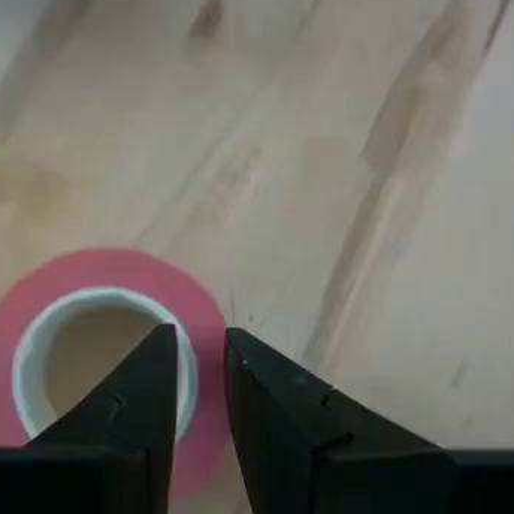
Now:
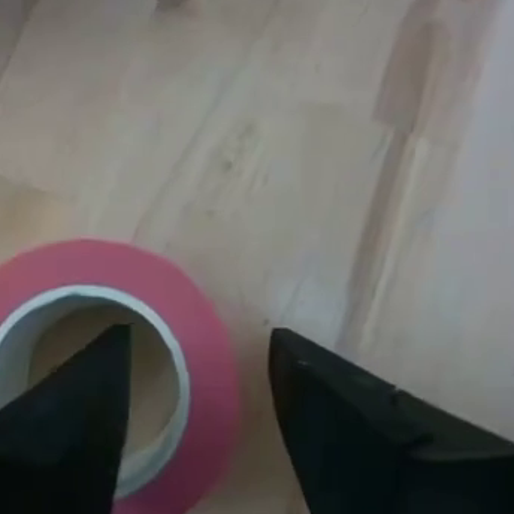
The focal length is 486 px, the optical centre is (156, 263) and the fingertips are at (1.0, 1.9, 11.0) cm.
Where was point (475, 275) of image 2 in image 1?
[430, 299]
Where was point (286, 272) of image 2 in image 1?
[271, 280]
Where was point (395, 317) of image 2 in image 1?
[360, 327]
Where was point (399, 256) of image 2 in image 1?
[369, 276]
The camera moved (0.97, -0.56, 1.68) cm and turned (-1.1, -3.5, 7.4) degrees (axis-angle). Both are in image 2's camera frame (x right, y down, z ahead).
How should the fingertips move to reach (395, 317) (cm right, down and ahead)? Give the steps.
In image 1: (360, 327)
Lens distortion: small
Without the rotation = (360, 327) rotated by (1.1, 3.5, -7.4) degrees = (402, 290)
Shift in y = 290 - 317 = -27 px
Pixels from centre = 290 - 263 = 27 px
Depth = (focal length * move down - pixels from centre * move ahead) / shift = (486 * (-0.56) - 27 * 1.68) / (-27) = (-272.16 - 45.36) / (-27) = -317.52 / (-27) = 11.8 cm
Right of the camera = (x - centre x) * depth / focal length = (395 - 156) * 11.8 / 486 = 5.8 cm
Down from the camera = (y - centre y) * depth / focal length = (317 - 263) * 11.8 / 486 = 1.3 cm
Offset = (right, down, depth) - fingertips = (5.8, 1.3, 11.8) - (1.0, 1.9, 11.0) = (4.8, -0.6, 0.8) cm
Would the fingertips close on that exact spot? maybe
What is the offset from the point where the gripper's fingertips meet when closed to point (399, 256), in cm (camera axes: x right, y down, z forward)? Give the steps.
In image 1: (369, 276)
Lens distortion: small
Without the rotation = (369, 276) rotated by (1.1, 3.5, -7.4) degrees = (405, 237)
Shift in y = 237 - 256 = -19 px
Pixels from centre = 237 - 263 = -26 px
Depth = (focal length * move down - pixels from centre * move ahead) / shift = (486 * (-0.56) - (-26) * 1.68) / (-19) = (-272.16 - (-43.68)) / (-19) = -228.48 / (-19) = 12.0 cm
Right of the camera = (x - centre x) * depth / focal length = (399 - 156) * 12.0 / 486 = 6.0 cm
Down from the camera = (y - centre y) * depth / focal length = (256 - 263) * 12.0 / 486 = -0.2 cm
Offset = (right, down, depth) - fingertips = (6.0, -0.2, 12.0) - (1.0, 1.9, 11.0) = (5.0, -2.1, 1.0) cm
Would the fingertips close on that exact spot? no
